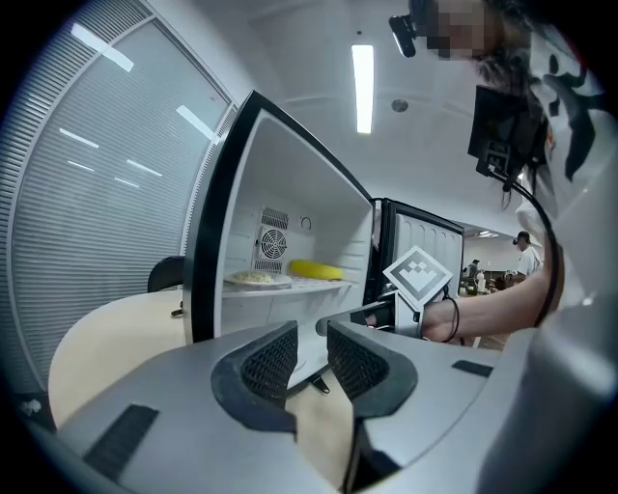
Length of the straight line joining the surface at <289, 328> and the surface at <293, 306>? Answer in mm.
387
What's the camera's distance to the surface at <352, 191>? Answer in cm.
32.0
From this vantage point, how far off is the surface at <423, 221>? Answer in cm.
39.4
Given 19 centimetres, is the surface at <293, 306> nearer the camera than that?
No.
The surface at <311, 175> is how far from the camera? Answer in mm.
273
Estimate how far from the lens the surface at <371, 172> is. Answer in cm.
258.0
